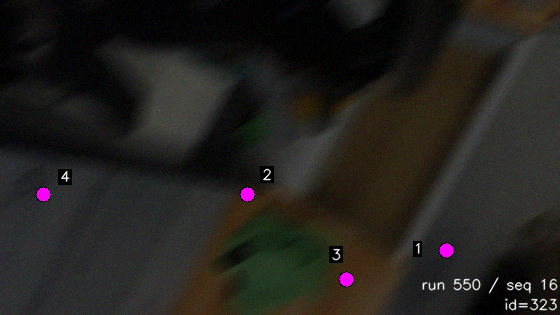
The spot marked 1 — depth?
Somewhere near 88.5 cm.
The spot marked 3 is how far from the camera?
About 40.6 cm.
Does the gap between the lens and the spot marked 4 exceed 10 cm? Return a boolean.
True
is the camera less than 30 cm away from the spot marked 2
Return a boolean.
False
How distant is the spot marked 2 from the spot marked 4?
Close to 26.5 cm.
